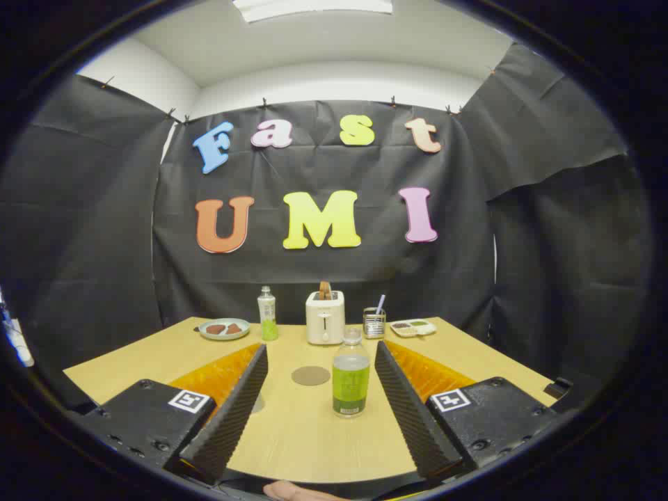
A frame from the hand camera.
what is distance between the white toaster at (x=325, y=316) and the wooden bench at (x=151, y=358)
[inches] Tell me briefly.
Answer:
Straight-line distance, the white toaster at (x=325, y=316) to the wooden bench at (x=151, y=358): 22.5 inches.
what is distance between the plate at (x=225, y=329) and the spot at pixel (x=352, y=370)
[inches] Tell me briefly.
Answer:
Straight-line distance, the plate at (x=225, y=329) to the spot at pixel (x=352, y=370): 24.0 inches.
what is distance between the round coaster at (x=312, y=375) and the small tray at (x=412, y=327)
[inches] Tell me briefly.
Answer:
Straight-line distance, the round coaster at (x=312, y=375) to the small tray at (x=412, y=327): 17.1 inches.
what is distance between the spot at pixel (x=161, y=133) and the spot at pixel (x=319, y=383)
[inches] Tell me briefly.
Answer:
Straight-line distance, the spot at pixel (x=161, y=133) to the spot at pixel (x=319, y=383): 66.1 inches.
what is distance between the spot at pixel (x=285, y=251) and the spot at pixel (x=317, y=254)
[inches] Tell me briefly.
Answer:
Straight-line distance, the spot at pixel (x=285, y=251) to the spot at pixel (x=317, y=254): 5.6 inches.
